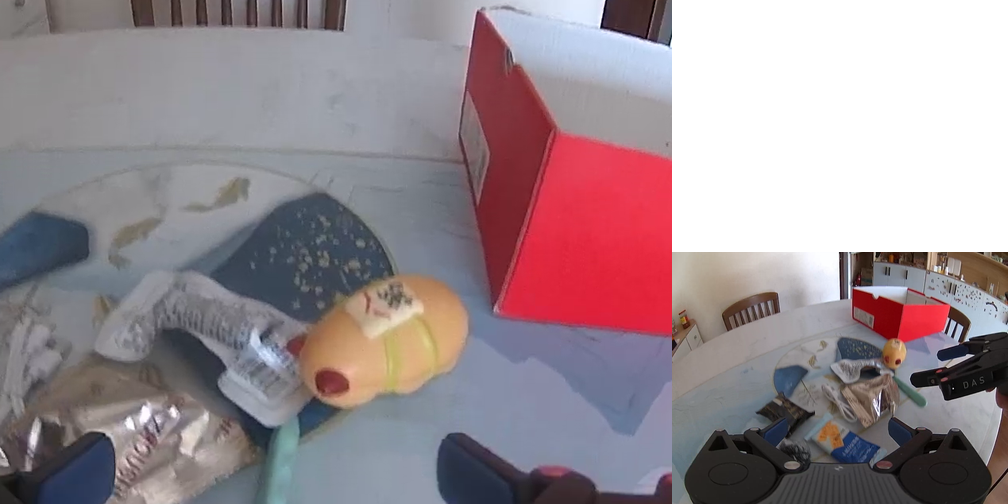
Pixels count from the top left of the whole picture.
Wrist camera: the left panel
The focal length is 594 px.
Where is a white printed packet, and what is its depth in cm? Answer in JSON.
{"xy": [215, 332], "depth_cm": 25.8}
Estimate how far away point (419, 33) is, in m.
1.19
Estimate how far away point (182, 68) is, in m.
0.54
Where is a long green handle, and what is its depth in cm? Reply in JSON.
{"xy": [275, 499], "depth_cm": 21.6}
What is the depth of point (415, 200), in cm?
36.9
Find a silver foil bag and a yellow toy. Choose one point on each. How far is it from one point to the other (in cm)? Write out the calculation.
Silver foil bag: at (136, 435), depth ≈ 19.7 cm
Yellow toy: at (386, 344), depth ≈ 22.5 cm
Offset in the image plane ≈ 9.5 cm
Depth offset = 22.5 − 19.7 = 2.8 cm
Total distance = √(offset in the image plane² + depth offset²) = √(9.5² + 2.8²) = 9.9 cm
